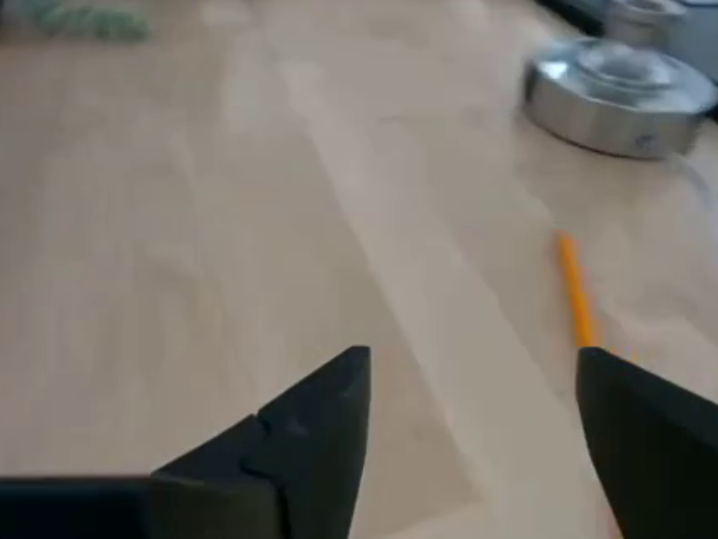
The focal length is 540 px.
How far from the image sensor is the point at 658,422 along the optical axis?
69mm

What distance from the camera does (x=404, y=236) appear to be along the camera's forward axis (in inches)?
10.55

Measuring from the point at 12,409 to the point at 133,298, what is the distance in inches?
2.26

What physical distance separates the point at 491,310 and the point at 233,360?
10.8 centimetres

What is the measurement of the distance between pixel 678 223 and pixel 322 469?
0.28m

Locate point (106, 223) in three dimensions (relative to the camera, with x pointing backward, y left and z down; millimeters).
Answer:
(-269, 118, -22)

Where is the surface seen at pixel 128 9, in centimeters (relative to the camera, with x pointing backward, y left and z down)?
(-47.5, 19.0, -21.7)

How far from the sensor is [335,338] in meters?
0.22

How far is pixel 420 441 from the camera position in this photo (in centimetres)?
18.6

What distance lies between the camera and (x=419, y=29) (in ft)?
1.57

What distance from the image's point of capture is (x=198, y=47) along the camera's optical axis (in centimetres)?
42.6

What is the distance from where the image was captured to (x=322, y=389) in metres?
0.09

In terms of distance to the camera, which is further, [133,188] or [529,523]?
[133,188]

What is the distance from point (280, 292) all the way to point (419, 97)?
207mm

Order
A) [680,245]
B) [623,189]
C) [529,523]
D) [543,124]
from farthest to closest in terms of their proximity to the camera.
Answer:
[543,124] > [623,189] > [680,245] > [529,523]

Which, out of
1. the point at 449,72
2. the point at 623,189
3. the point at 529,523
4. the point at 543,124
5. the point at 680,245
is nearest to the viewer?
the point at 529,523

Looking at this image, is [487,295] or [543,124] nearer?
[487,295]

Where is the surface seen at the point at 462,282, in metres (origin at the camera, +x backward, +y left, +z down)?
(-0.245, -0.048, 0.006)

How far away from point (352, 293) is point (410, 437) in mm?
73

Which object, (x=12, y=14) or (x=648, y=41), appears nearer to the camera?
(x=648, y=41)

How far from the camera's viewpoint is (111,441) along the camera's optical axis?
18.7 centimetres

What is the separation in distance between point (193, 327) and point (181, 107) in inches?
7.32

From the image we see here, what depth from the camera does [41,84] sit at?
370mm
